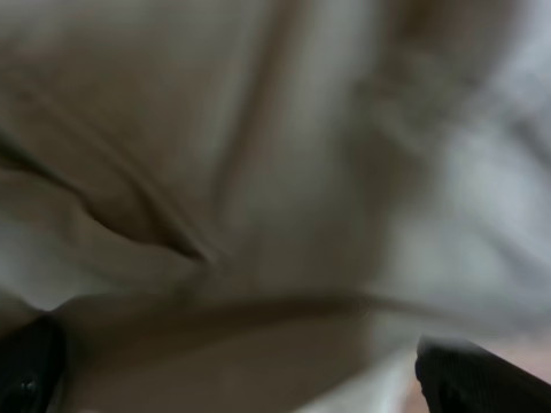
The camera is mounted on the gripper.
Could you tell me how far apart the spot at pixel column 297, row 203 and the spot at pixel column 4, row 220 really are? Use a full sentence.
In the real scene, the spot at pixel column 297, row 203 and the spot at pixel column 4, row 220 are separated by 7.2 cm, point to point.
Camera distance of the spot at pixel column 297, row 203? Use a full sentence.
From the lens, the spot at pixel column 297, row 203 is about 9.8 cm away.
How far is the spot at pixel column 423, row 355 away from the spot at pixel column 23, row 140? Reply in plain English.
Straight-line distance, the spot at pixel column 423, row 355 to the spot at pixel column 23, row 140: 10.9 cm.
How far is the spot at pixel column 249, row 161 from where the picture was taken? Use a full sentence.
Seen from the camera, the spot at pixel column 249, row 161 lies at a depth of 9.2 cm.
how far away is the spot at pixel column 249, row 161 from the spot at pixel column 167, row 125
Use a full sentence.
Taking depth into account, the spot at pixel column 167, row 125 and the spot at pixel column 249, row 161 are 2.2 cm apart.
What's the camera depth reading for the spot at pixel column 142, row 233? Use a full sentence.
In camera coordinates, the spot at pixel column 142, row 233 has a depth of 9.2 cm.
